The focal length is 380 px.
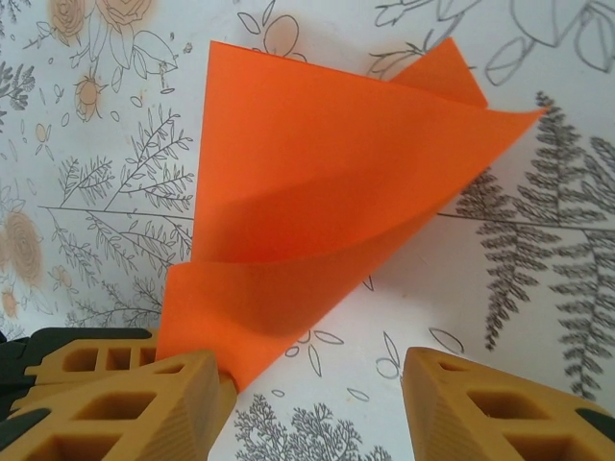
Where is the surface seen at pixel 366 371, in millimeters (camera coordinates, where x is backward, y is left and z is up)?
(-116, -18, -44)

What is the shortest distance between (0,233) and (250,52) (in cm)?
23.2

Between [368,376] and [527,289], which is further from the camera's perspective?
[368,376]

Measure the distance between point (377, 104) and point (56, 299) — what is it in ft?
0.706

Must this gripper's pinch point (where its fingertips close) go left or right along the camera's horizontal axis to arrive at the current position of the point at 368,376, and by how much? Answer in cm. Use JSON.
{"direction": "right", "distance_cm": 1.8}

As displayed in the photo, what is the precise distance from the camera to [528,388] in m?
0.070

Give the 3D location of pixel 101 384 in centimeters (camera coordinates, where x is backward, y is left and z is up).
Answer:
(-7.3, 4.0, -3.0)

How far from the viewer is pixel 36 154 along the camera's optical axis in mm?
199

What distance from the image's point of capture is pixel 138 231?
0.538 ft

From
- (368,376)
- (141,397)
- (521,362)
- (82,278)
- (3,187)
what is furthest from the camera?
(3,187)

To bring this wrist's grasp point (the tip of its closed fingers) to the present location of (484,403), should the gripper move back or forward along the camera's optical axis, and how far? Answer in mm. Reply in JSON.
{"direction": "back", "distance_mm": 21}

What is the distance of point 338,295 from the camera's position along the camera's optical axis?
0.111 metres

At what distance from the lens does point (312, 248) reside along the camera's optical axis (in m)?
0.112

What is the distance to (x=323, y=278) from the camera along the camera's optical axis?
108 millimetres

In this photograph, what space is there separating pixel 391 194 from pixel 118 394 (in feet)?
0.248

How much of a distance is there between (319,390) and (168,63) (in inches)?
5.01

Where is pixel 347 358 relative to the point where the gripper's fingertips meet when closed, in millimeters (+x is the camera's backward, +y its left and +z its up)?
(-26, -12, -6)

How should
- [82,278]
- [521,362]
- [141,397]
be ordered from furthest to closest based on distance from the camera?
[82,278], [521,362], [141,397]

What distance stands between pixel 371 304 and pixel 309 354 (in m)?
0.031

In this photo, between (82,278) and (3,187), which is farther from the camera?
(3,187)

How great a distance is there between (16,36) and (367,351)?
0.731ft

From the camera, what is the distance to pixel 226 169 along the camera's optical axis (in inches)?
4.59

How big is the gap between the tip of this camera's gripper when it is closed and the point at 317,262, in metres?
0.028

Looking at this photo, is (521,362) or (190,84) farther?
(190,84)

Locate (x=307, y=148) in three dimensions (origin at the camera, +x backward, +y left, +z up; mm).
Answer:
(-104, 0, 22)

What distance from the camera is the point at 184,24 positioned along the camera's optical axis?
0.425ft

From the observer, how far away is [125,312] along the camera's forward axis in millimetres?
181
